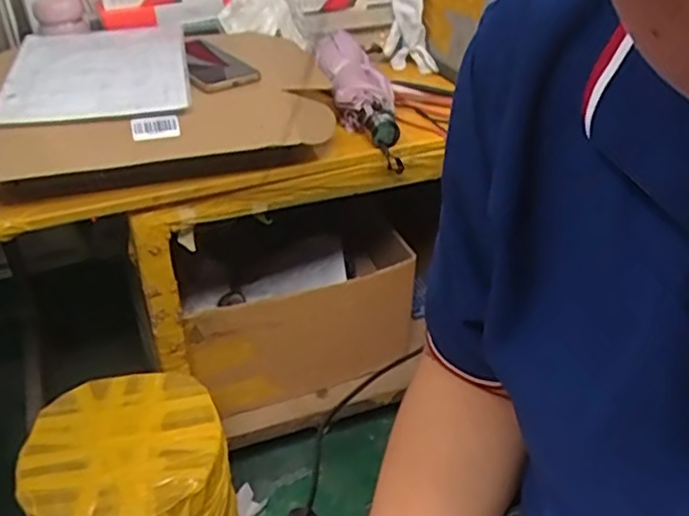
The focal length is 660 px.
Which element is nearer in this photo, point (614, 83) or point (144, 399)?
point (614, 83)

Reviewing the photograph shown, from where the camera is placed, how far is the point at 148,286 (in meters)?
0.819

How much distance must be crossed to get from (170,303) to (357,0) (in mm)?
592

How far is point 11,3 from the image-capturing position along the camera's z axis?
1.039 meters

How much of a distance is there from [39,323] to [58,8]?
60.4 cm

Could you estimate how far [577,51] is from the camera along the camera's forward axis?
9.33 inches

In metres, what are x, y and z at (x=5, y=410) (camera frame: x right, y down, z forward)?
(-0.625, 0.281, 1.222)

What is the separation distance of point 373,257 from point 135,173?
605 millimetres

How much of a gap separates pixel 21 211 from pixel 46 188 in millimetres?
36

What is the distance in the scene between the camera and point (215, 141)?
783mm

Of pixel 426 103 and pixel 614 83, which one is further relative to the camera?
pixel 426 103

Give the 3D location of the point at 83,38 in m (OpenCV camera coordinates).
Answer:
(-0.361, -0.305, 0.918)

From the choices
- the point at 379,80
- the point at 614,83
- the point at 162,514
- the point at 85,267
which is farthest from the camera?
the point at 85,267

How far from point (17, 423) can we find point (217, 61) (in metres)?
0.786

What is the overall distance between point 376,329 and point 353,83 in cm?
40.7

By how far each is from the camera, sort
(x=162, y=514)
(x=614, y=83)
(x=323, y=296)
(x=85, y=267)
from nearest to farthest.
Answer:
(x=614, y=83) < (x=162, y=514) < (x=323, y=296) < (x=85, y=267)

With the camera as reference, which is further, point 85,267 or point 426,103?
point 85,267

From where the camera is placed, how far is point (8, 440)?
3.913 ft

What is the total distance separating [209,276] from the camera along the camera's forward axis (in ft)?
3.806

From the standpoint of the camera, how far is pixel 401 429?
39.1 cm

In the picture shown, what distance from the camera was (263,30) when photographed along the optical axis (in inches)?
39.31

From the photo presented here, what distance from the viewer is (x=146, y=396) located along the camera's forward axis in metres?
0.798

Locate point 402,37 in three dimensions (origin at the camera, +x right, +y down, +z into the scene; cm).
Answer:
(9.2, -35.0, 105.0)
